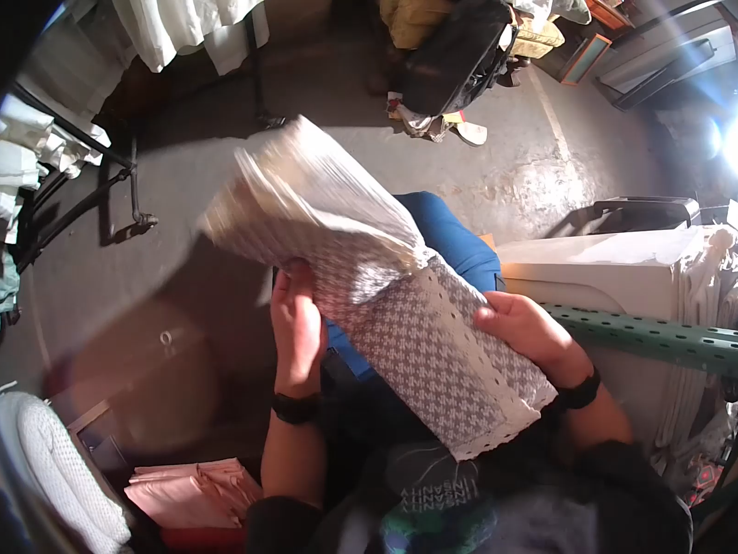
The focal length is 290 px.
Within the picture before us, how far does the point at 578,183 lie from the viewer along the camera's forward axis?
1.52 meters

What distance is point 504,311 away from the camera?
0.30m

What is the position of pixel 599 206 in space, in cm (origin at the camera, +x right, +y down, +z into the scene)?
(158.1, -49.3, 144.0)

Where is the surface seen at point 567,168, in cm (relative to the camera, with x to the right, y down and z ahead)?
(135.0, -75.3, 149.7)

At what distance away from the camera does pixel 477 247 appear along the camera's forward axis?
465mm

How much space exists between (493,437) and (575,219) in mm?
1833

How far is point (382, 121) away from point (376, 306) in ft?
3.67

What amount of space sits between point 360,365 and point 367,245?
19.8 cm

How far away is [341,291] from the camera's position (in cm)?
32.9

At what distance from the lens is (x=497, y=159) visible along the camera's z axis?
132.6cm

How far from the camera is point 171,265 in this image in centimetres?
109.7

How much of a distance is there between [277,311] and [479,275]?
317 millimetres

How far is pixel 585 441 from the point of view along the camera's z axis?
0.815ft

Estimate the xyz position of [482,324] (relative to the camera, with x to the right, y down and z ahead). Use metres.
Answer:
(0.123, 0.052, 0.290)

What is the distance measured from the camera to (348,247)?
0.935ft

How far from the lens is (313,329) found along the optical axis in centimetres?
32.6
